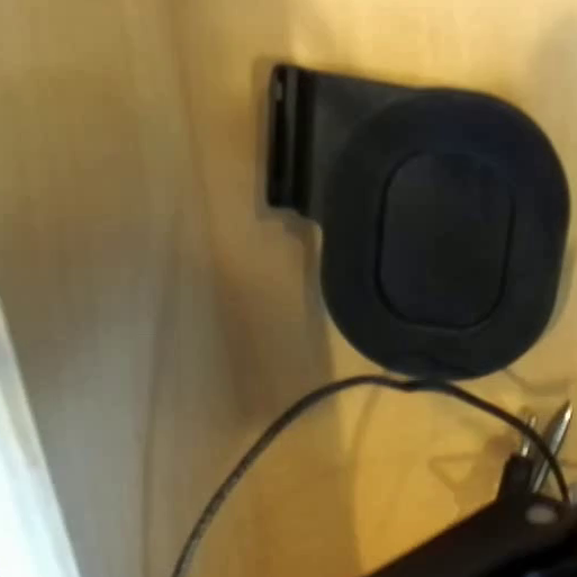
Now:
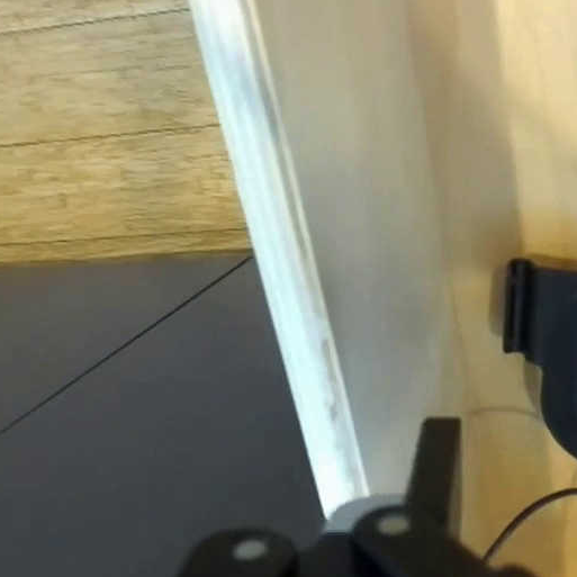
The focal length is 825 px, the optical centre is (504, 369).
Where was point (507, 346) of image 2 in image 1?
[274, 196]
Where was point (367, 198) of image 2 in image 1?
out of view
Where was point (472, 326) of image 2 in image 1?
[223, 180]
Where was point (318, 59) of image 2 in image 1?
out of view
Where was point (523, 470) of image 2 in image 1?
[299, 391]
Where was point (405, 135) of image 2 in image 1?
out of view
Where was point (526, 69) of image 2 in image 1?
out of view
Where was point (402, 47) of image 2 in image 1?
out of view
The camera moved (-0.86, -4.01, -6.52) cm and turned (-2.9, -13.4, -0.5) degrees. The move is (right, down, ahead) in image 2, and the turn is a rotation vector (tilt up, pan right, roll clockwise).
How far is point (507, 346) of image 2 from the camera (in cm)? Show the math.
In image 1: (274, 196)
Lens distortion: small
Corrected for the turn = (274, 196) rotated by (2.9, 13.4, 0.5) degrees = (473, 158)
Disparity in y = 158 − 346 = -188 px
Pixels from centre = 158 − 369 = -211 px
Depth = (focal length × move down − pixels from centre × move ahead) ÷ disparity = (825 × (-4.01) − (-211) × (-6.52)) ÷ (-188) = (-3308.25 − 1375.72) ÷ (-188) = -4683.97 ÷ (-188) = 24.9 cm
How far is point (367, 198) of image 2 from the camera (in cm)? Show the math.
In image 1: out of view, so can't triangulate
Depth ≈ 19.2 cm
